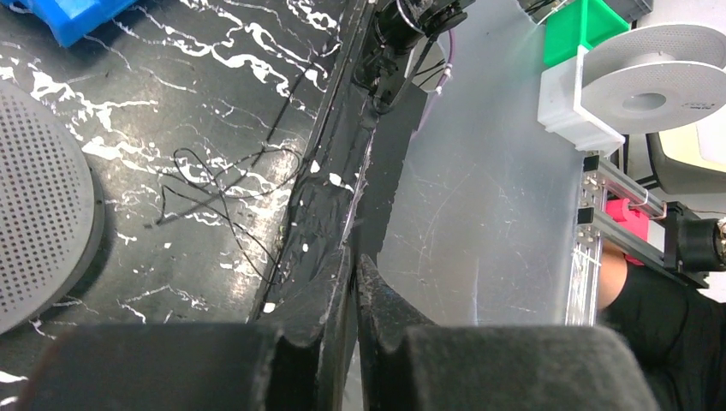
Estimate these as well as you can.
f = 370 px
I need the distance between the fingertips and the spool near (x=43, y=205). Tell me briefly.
Around 24.5 centimeters to the spool near (x=43, y=205).
